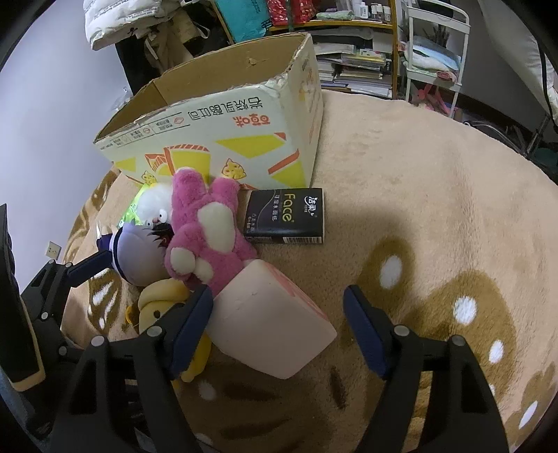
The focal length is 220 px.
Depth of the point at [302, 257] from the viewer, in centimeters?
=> 17.3 cm
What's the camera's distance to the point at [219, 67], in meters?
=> 0.209 m
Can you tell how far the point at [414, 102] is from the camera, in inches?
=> 24.4 in
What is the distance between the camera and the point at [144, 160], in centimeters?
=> 19.2 cm
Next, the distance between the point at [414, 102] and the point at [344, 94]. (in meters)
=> 0.664 m
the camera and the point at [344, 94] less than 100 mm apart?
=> no
